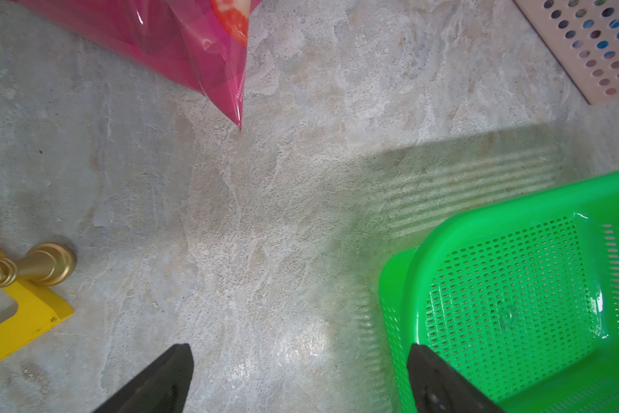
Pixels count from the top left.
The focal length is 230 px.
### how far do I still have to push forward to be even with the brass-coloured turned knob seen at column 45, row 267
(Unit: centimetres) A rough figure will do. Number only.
7

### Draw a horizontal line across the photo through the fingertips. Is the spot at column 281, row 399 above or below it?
below

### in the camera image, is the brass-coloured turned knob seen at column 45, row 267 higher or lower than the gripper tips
higher

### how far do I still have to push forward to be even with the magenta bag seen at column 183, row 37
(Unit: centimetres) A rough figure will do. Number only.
10

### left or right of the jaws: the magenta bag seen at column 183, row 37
left

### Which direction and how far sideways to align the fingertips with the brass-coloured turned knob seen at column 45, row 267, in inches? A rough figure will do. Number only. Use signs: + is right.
-7

